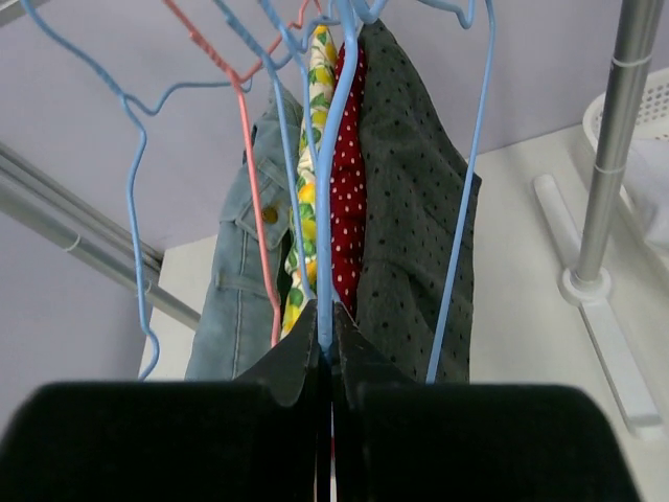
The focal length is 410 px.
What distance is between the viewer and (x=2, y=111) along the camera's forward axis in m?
0.589

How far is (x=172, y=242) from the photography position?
878 millimetres

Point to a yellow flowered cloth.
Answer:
(306, 209)

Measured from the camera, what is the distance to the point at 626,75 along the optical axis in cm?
26.0

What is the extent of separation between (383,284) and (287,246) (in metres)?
0.125

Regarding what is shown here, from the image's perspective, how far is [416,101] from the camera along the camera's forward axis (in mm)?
383

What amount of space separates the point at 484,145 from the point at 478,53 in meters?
0.177

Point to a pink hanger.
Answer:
(246,136)

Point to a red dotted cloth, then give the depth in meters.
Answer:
(347, 199), 0.328 meters

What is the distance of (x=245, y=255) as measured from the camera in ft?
1.117

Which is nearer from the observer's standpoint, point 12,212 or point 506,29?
point 12,212

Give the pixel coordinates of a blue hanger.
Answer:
[324,188]

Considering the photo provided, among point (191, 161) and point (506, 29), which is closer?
point (506, 29)

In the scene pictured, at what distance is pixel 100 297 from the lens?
2.512 ft

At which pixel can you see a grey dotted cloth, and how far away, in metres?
(408, 209), 0.321 metres

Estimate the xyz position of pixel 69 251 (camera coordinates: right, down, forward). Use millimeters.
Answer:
(-264, -3, 399)

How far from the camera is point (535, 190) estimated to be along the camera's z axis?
61.1 cm

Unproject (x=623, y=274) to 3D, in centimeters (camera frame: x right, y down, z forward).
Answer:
(37.4, 2.6, 52.4)

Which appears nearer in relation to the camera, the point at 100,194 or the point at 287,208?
the point at 287,208

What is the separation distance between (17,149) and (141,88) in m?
0.257

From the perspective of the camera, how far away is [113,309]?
2.575ft

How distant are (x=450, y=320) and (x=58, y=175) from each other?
702mm
